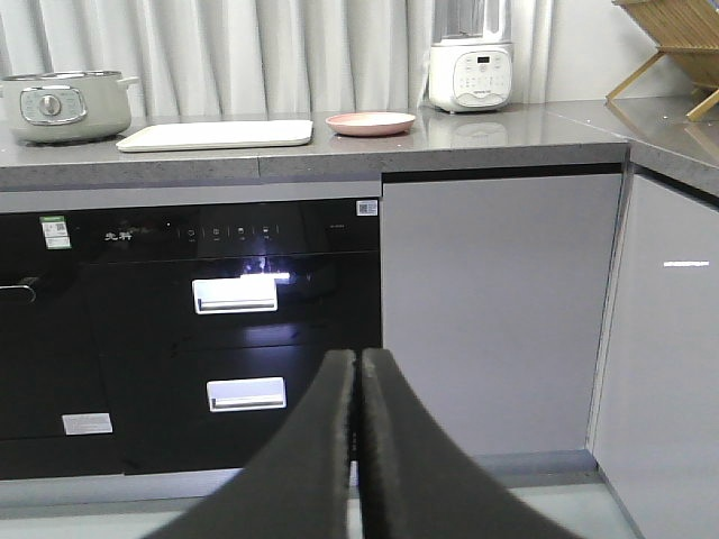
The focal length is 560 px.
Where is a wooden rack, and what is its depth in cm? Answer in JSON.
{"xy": [682, 27], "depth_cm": 131.6}
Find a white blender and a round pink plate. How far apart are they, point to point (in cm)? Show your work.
White blender: at (470, 53), depth: about 137.4 cm
Round pink plate: at (383, 126), depth: about 114.4 cm
Difference across the image: about 32.0 cm
Depth difference = 137.4 - 114.4 = 23.0 cm
Straight-line distance = sqrt(difference across the image^2 + depth difference^2) = sqrt(32.0^2 + 23.0^2) = 39.4 cm
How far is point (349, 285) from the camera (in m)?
1.13
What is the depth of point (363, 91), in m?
1.62
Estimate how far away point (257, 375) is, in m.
1.20
